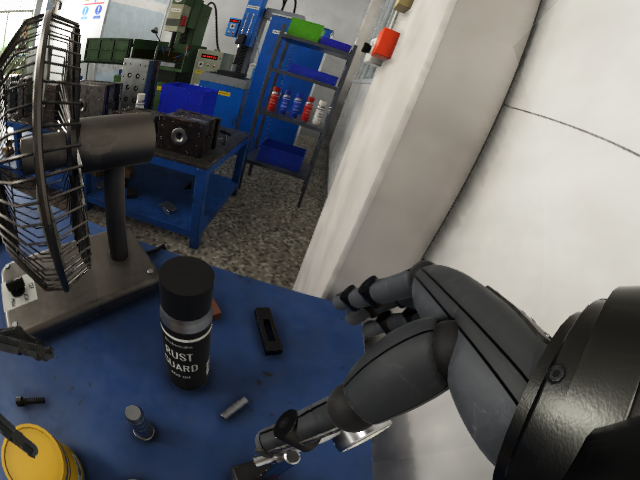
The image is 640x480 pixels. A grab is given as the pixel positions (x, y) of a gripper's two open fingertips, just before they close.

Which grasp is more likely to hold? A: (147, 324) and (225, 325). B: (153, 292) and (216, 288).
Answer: B

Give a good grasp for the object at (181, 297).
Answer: [[150, 294], [222, 297]]

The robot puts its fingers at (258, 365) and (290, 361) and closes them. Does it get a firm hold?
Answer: No

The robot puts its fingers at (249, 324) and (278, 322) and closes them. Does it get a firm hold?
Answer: Yes

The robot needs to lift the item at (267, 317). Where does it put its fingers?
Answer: [[253, 332], [280, 330]]

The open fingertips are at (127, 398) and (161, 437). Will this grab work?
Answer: Yes

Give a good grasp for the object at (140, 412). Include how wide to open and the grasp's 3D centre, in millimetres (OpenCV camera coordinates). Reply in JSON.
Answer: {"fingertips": [[124, 429], [153, 414]], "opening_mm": 45, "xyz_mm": [-223, 225, 252]}

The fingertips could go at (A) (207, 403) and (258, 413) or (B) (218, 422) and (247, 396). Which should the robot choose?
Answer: B

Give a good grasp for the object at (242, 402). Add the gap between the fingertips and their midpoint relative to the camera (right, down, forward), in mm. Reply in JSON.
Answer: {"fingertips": [[225, 400], [242, 417]], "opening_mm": 37, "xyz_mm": [-129, 252, 361]}

